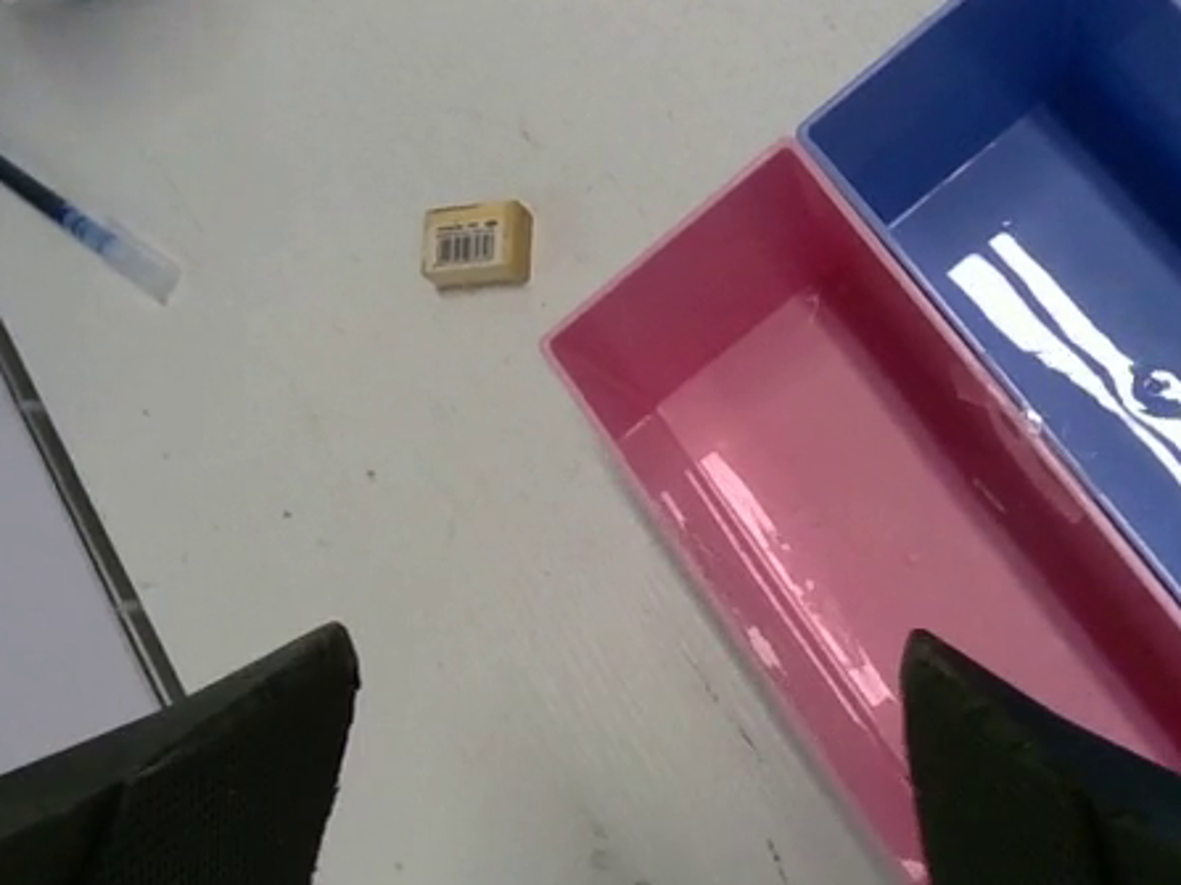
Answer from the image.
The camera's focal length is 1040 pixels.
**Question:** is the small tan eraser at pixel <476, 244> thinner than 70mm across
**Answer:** yes

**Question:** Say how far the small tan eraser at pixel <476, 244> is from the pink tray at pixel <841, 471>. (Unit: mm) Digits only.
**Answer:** 134

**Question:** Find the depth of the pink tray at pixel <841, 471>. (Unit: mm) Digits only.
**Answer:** 282

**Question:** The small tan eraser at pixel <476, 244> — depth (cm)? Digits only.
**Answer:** 32.0

